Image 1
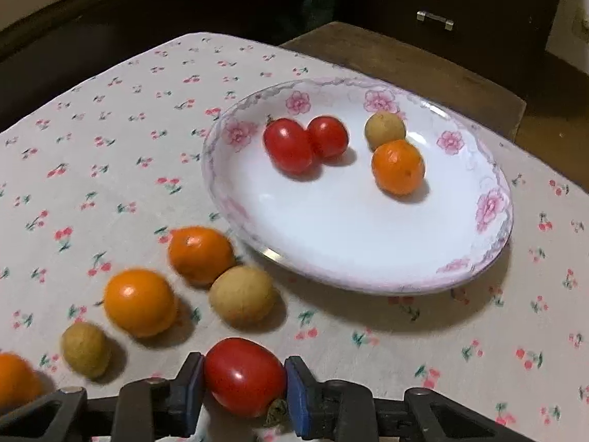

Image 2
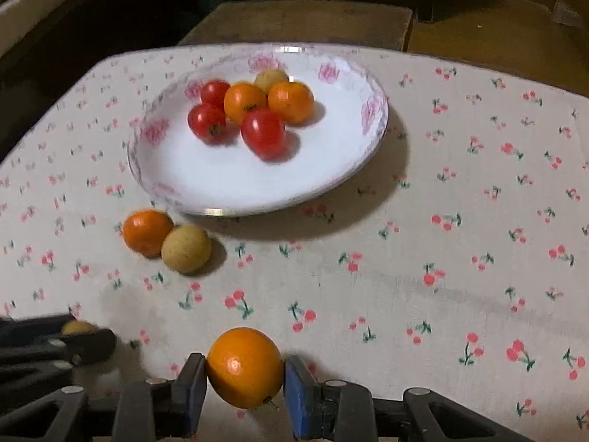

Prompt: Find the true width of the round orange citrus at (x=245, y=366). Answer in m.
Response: Approximately 0.029 metres.

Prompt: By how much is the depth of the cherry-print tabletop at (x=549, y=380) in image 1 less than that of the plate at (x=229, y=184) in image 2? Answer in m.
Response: 0.105 metres.

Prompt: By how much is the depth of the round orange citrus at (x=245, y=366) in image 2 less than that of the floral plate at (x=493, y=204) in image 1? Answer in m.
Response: 0.055 metres.

